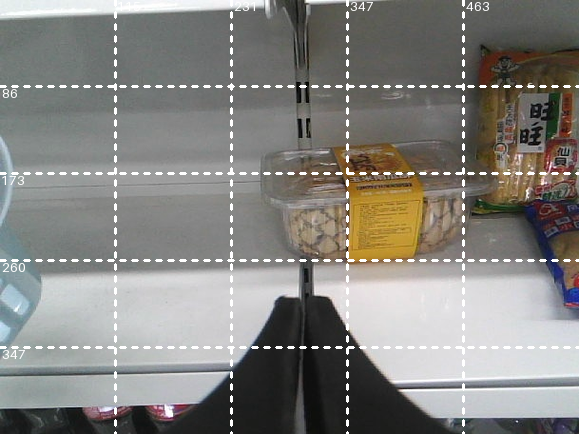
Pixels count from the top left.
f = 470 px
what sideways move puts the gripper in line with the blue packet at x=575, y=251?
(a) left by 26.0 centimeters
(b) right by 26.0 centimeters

b

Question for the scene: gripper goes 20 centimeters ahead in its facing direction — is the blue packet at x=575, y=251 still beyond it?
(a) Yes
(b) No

a

